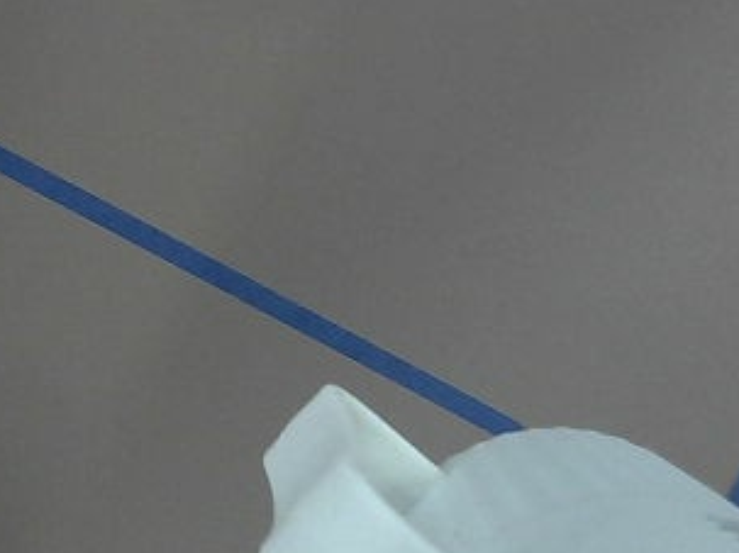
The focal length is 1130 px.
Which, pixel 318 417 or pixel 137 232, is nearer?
pixel 318 417

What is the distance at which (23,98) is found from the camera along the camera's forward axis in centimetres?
45.0

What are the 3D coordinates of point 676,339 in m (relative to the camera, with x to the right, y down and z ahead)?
(0.130, 0.026, 0.488)

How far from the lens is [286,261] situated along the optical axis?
469mm

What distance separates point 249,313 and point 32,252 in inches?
3.64

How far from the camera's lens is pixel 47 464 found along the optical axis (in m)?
0.472

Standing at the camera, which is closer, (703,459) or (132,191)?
(132,191)

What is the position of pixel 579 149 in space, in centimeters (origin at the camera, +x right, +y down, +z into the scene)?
(8.7, -5.3, 47.3)

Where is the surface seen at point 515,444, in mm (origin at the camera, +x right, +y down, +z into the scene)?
(27, 31, 213)

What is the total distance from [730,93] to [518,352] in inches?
5.48

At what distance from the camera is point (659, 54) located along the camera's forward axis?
470 millimetres

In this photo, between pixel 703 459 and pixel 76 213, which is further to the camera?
pixel 703 459

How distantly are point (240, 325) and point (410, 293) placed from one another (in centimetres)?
7.2

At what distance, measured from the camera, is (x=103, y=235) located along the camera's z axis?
0.461 m

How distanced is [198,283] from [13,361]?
8.3cm

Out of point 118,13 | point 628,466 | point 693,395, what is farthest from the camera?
point 693,395

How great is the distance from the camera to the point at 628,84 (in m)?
0.471

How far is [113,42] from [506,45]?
0.160m

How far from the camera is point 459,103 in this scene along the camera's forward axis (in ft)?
1.529

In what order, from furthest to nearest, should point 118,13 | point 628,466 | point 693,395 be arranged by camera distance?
point 693,395 → point 118,13 → point 628,466

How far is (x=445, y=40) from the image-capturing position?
1.515 feet

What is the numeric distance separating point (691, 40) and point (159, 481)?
288 millimetres

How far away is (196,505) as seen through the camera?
0.480 m
